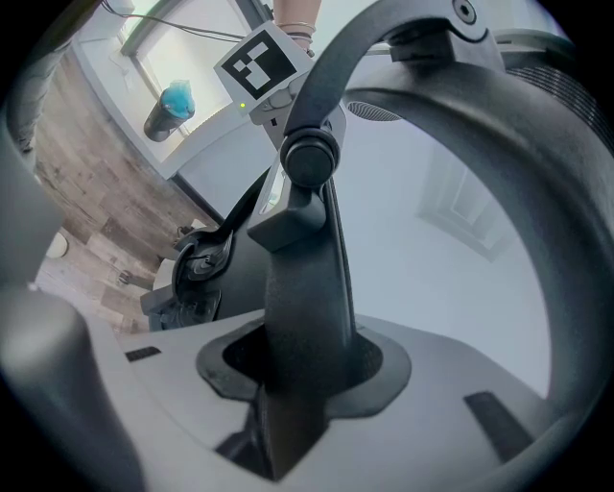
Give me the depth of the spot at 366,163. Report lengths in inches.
28.2 in
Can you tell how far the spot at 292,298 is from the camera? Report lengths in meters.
0.085 m
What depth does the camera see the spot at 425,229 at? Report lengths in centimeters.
91.5 cm
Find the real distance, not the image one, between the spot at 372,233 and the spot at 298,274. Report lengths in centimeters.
105.3 cm
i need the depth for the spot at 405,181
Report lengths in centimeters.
78.7 cm
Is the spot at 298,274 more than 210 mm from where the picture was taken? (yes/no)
No
